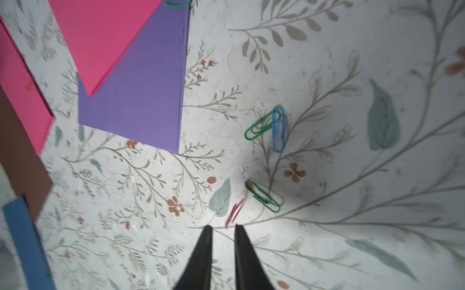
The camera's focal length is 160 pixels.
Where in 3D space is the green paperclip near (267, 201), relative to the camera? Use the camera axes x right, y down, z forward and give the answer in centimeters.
[3.0, 3.9, 11.5]

